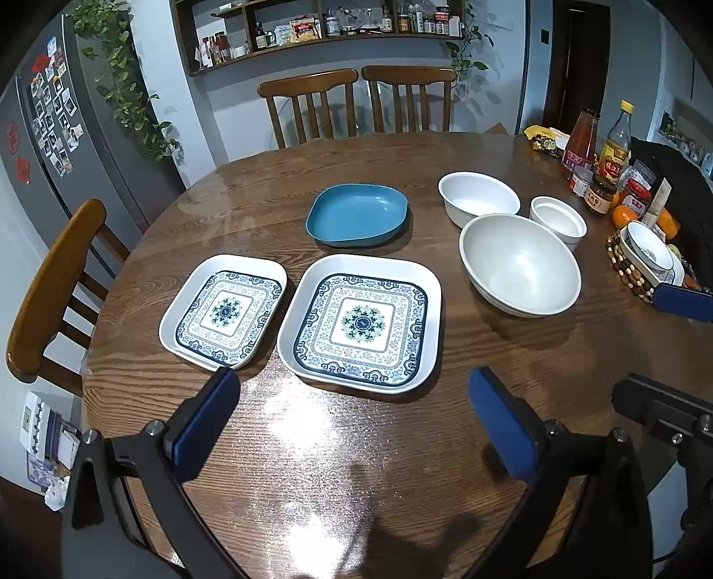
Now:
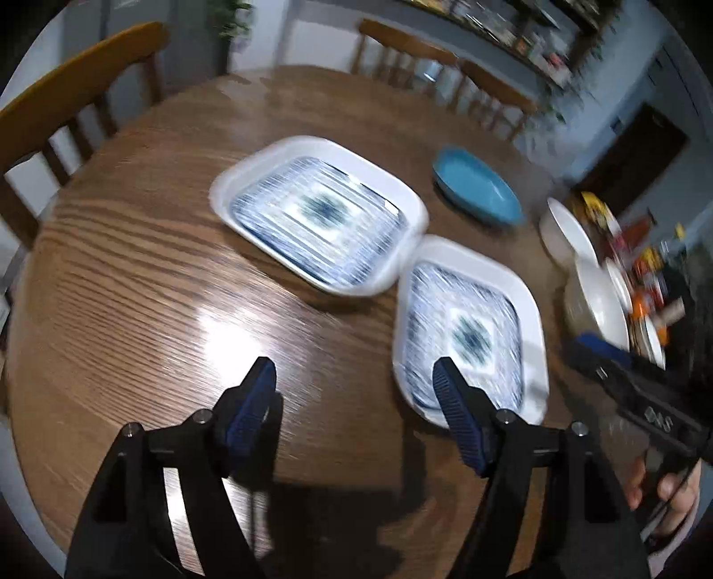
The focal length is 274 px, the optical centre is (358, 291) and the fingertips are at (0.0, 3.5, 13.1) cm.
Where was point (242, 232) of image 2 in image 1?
[179, 353]
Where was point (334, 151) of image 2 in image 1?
[228, 260]
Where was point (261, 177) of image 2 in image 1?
[190, 305]
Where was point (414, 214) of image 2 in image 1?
[283, 281]
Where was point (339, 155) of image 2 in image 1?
[232, 262]
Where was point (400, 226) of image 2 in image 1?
[276, 295]
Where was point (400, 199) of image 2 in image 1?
[274, 274]
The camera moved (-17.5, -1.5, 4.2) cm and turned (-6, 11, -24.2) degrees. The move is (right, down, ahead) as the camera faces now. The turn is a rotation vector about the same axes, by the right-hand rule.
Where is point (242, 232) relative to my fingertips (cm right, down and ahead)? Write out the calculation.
In image 1: (179, 353)
Lens distortion: too large to triangulate
Depth by eye ≈ 18.1 cm
Right of the camera ≈ -8.4 cm
Down from the camera ≈ -4.2 cm
From the fingertips = (right, down, depth) - fingertips = (-8.4, -4.2, 18.1) - (0.0, 3.5, 13.1) = (-8.4, -7.7, 5.0) cm
Would closing now pinch that exact spot? no
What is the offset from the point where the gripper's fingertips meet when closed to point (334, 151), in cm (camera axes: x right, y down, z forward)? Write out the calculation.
In image 1: (228, 260)
Lens distortion: too large to triangulate
Depth by eye ≈ 25.4 cm
Right of the camera ≈ -2.5 cm
Down from the camera ≈ -14.4 cm
From the fingertips = (right, down, depth) - fingertips = (-2.5, -14.4, 25.4) - (0.0, 3.5, 13.1) = (-2.5, -17.9, 12.3) cm
Would closing now pinch that exact spot? no
